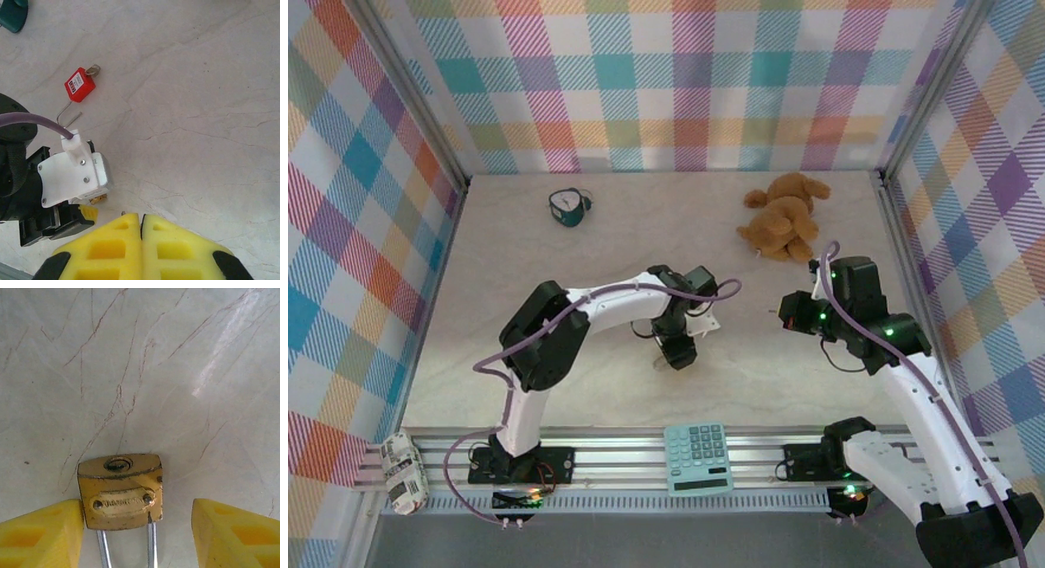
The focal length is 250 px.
**What planar nudge makes the fingers point straight at the brass padlock at (120, 492)? Reply in plain English.**
For a straight-on approach to the brass padlock at (120, 492), shift the end effector 0.006 m to the left and 0.013 m up.

